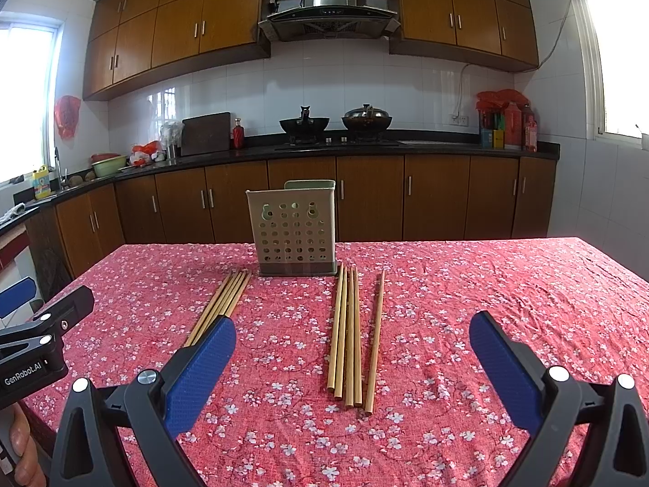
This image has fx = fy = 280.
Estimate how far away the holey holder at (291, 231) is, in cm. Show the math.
Actual span: about 12.8 cm
Opposite edges: (252, 230), (335, 227)
Apparent span = sqrt((335 - 252)^2 + (230 - 227)^2) = 83 px
Distance from the camera = focal length * actual span / apparent span = 280 * 12.8 / 83 = 43.2 cm
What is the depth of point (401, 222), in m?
1.622
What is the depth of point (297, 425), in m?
0.195
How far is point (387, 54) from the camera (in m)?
1.765
